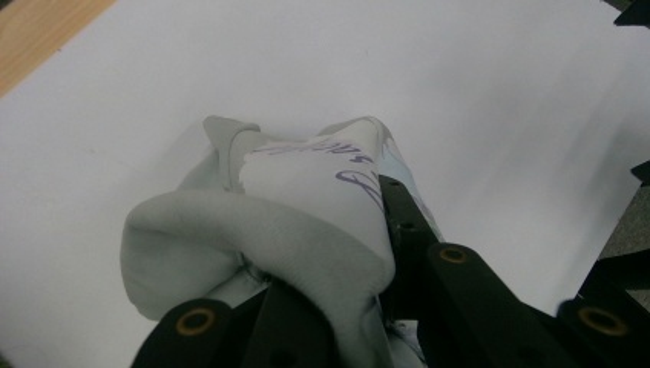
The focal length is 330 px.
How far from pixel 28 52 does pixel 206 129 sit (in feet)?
0.60

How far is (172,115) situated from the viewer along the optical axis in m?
0.29

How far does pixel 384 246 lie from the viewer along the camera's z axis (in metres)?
0.08

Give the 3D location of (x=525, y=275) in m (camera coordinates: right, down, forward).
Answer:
(0.168, 0.077, 0.279)

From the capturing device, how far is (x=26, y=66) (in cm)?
29.9

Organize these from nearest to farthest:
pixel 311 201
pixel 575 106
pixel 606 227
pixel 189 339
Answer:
pixel 189 339 → pixel 311 201 → pixel 606 227 → pixel 575 106

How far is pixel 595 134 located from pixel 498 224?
0.13m

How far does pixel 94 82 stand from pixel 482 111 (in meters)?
0.35

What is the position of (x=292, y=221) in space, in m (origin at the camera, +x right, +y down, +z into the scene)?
(-0.007, 0.008, 0.075)

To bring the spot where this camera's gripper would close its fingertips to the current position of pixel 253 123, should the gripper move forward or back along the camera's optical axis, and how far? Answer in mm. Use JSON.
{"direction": "forward", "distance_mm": 182}

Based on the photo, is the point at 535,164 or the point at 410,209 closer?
the point at 410,209

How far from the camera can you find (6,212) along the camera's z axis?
0.27 metres

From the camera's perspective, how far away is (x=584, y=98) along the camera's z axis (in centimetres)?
31.6

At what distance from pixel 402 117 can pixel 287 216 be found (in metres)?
0.25

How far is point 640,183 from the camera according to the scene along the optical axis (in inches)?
11.80

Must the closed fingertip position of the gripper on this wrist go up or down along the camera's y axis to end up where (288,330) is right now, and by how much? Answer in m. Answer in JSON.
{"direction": "down", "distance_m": 0.018}

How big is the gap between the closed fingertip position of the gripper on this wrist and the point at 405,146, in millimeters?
199

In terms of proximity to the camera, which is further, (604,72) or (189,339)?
(604,72)

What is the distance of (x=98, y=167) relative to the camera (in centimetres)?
28.1

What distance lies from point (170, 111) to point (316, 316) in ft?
0.93

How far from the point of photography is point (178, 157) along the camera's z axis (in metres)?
0.29

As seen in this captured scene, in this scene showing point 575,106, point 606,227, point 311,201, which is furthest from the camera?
point 575,106

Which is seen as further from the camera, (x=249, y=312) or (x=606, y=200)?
(x=606, y=200)

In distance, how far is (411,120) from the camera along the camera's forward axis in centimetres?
30.3

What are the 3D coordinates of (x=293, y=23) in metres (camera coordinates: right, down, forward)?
(-0.030, -0.154, 0.318)

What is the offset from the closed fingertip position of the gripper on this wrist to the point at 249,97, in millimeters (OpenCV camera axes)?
(-78, -86, 187)

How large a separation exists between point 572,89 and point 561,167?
8.1 cm
